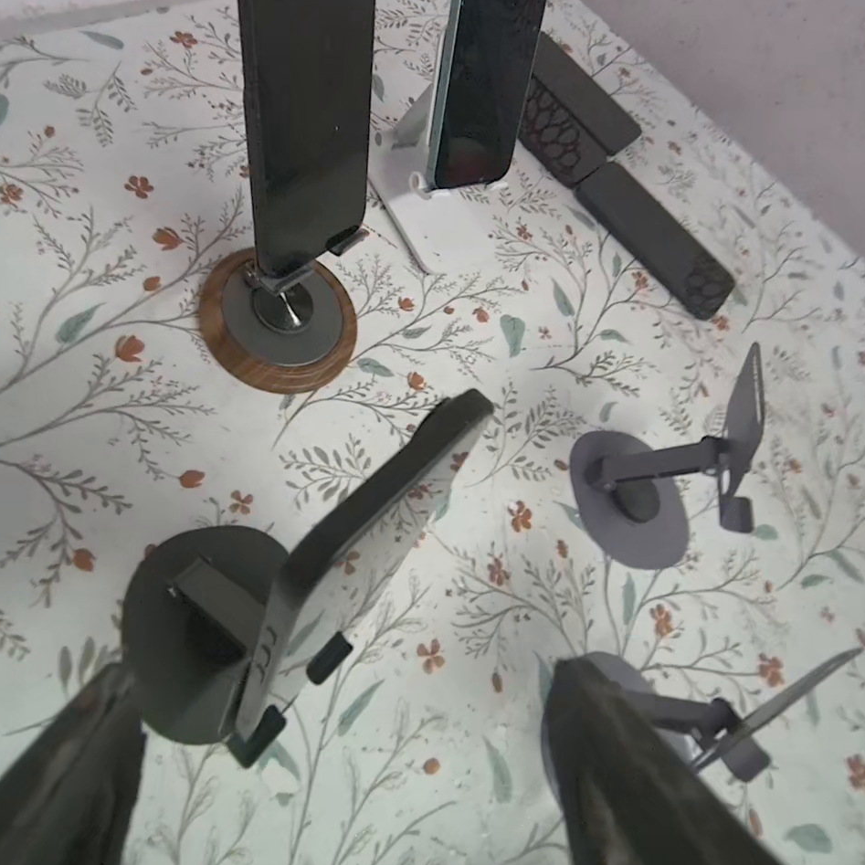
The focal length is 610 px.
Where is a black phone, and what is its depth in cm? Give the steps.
Position in the image: (647, 229)
Endpoints: (590, 174), (722, 304)
Span in pixels = sqrt((722 - 590)^2 + (304 - 174)^2) = 185 px
Physical span ≈ 15.0 cm
Distance from the camera = focal length * physical span / span in pixels = 610 * 15.0 / 185 = 49.5 cm
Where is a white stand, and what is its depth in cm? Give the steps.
Position in the image: (446, 226)
Endpoints: (398, 124), (460, 270)
Span in pixels = sqrt((460 - 398)^2 + (270 - 124)^2) = 159 px
Physical span ≈ 11.0 cm
Distance from the camera = focal length * physical span / span in pixels = 610 * 11.0 / 159 = 42.2 cm
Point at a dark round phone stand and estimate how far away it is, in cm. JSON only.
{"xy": [184, 637], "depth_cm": 26.4}
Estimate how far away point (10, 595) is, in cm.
25.4
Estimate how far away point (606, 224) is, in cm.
51.5
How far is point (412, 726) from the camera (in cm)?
27.9
